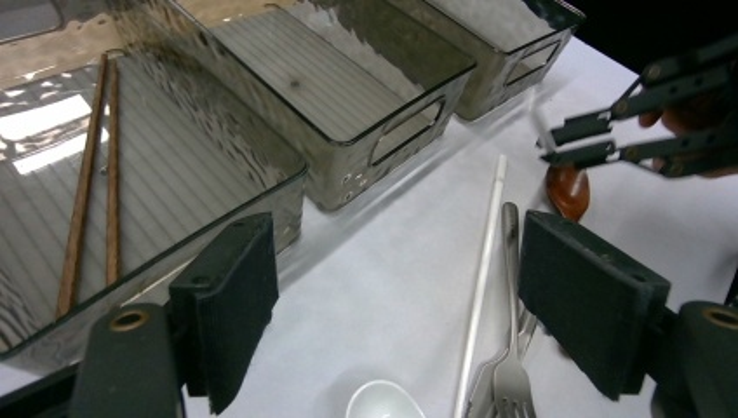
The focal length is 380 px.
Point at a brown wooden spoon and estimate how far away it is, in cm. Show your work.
Location: (568, 180)
Endpoints: (547, 194), (589, 194)
Size in pixels = 589 - 547 = 42 px
Actual size ≈ 3.6 cm
Distance from the camera = focal length · actual size / size in pixels = 380 · 3.6 / 42 = 32.6 cm
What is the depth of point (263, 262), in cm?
8.9
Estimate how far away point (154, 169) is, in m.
0.276
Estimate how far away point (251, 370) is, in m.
0.215
